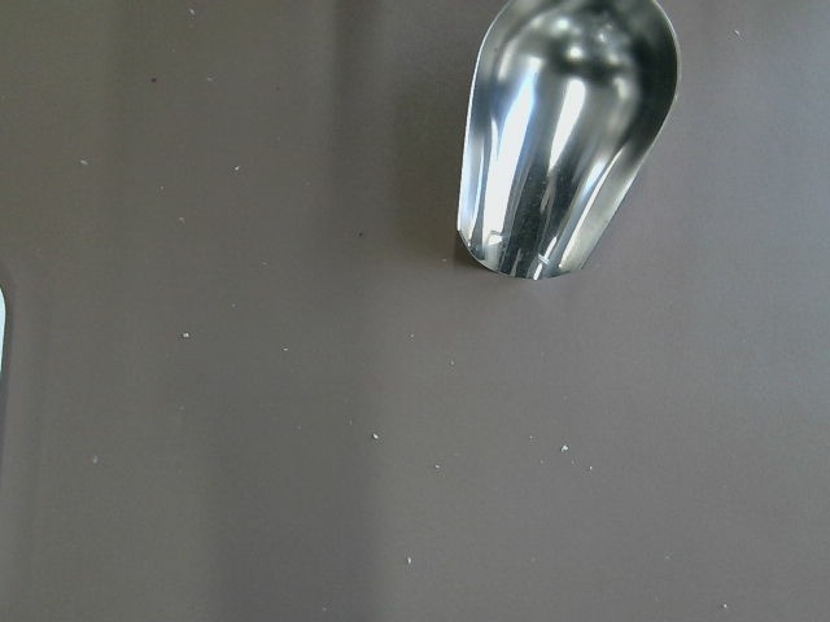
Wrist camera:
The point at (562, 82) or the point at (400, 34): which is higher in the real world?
The point at (562, 82)
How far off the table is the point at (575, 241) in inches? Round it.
1 in
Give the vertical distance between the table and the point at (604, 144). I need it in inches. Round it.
1 in
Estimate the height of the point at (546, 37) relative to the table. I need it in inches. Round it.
1 in
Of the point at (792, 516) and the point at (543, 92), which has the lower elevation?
The point at (792, 516)
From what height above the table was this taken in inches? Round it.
13 in
